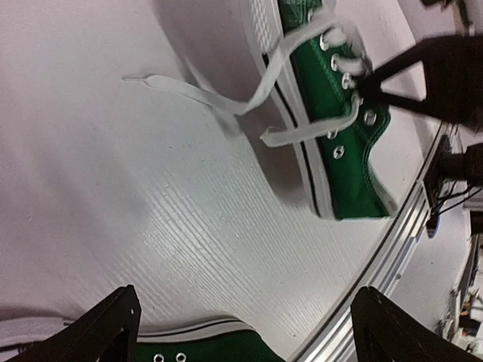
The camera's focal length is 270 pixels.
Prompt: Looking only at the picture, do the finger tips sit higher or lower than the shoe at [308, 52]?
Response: Lower.

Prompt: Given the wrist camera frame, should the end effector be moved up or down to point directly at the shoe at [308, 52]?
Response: Up.

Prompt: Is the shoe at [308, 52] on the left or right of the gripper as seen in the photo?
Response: Right.

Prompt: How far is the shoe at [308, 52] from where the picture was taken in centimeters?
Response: 17.4cm.

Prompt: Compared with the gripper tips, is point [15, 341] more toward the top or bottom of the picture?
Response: Bottom.

